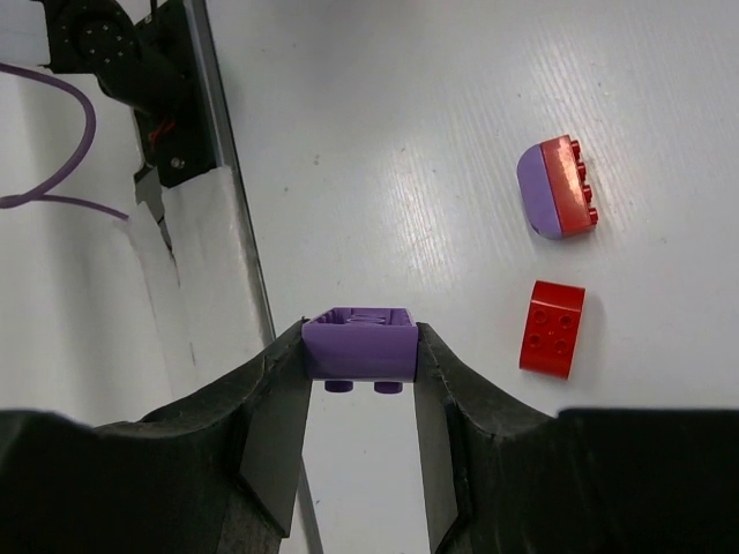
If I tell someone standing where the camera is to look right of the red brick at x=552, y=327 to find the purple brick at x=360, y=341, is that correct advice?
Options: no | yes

no

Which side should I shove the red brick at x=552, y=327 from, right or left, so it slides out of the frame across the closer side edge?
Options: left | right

left

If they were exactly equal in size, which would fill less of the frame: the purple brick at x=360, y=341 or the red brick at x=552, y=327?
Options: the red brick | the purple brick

the red brick

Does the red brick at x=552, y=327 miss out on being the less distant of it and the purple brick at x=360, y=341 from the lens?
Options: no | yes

yes

